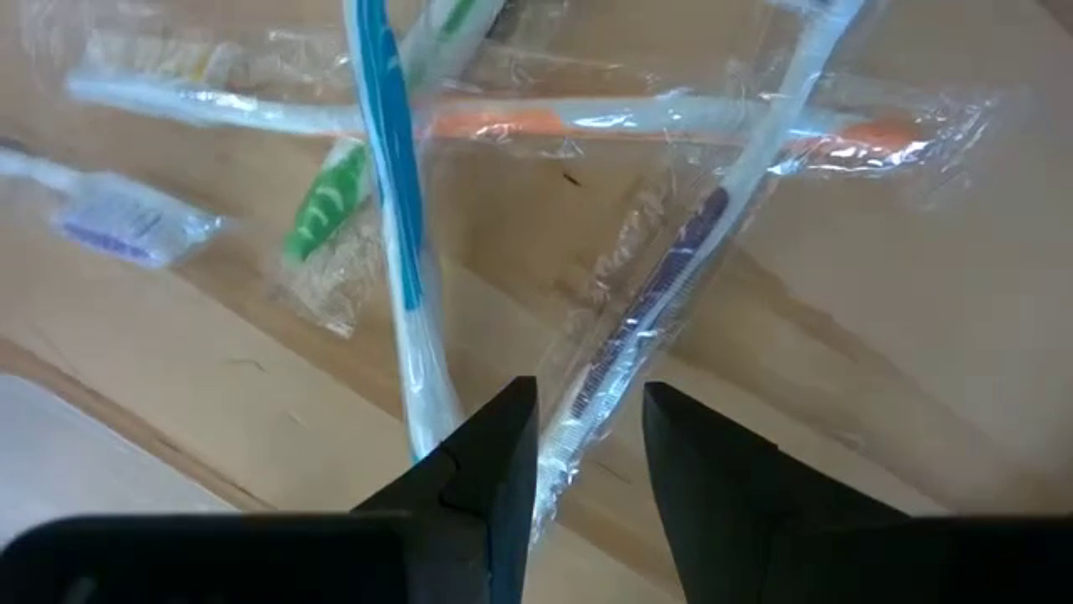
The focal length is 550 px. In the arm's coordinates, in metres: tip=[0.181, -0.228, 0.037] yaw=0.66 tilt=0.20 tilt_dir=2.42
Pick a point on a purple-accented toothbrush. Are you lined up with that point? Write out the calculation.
Purple-accented toothbrush: at (646, 311)
Going straight down, the gripper lands at: (585, 364)
Gap right in the image ~ 0.015 m
Gap up in the image ~ 0.014 m
Image right, in the arm's axes = (cos(yaw), sin(yaw)) = (cos(0.66), sin(0.66)) = (0.790, 0.613)
Image up, in the arm's axes = (-sin(yaw), cos(yaw)) = (-0.613, 0.790)
Move = gap right * image right + gap up * image up = 0.015 * (0.790, 0.613) + 0.014 * (-0.613, 0.790) = (0.003, 0.020) m
New position = tip + move = (0.181, -0.228) + (0.003, 0.020) = (0.184, -0.208) m
Distance to move = sqrt(0.003**2 + 0.020**2) = 0.02022 m
Lined up (within 0.02 m)? 0.02022 >= 0.02, so no
